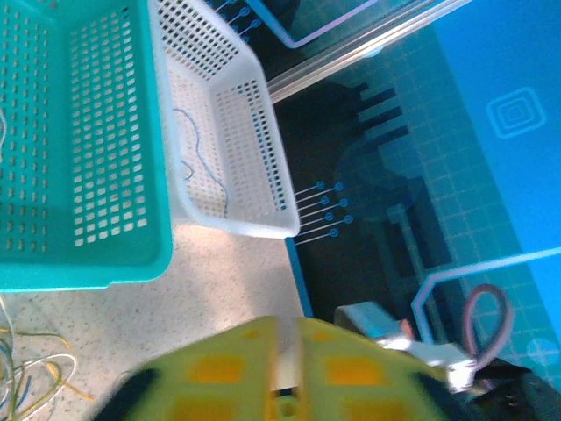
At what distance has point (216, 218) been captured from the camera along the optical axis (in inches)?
14.04

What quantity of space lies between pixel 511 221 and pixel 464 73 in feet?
0.945

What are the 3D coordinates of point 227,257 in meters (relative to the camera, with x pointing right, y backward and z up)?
(-0.082, -0.530, -0.073)

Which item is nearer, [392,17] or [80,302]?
[80,302]

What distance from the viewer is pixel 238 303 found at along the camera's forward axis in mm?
518

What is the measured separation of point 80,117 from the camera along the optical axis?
0.344 meters

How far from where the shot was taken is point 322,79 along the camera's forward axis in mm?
773

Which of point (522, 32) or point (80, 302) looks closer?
point (80, 302)

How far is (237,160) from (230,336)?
0.527 m

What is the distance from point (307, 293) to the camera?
2.479 feet

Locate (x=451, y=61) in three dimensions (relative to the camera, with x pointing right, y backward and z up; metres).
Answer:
(0.330, -0.650, 0.285)

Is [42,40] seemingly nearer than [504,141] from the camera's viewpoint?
Yes

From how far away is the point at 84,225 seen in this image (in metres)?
0.310

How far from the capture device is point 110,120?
1.086 ft

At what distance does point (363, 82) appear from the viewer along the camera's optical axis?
73.0cm

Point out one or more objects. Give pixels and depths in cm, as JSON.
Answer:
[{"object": "white basket", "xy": [254, 132], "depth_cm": 59.2}]

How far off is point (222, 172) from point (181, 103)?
126 millimetres

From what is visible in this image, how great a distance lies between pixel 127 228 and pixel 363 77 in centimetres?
61.3
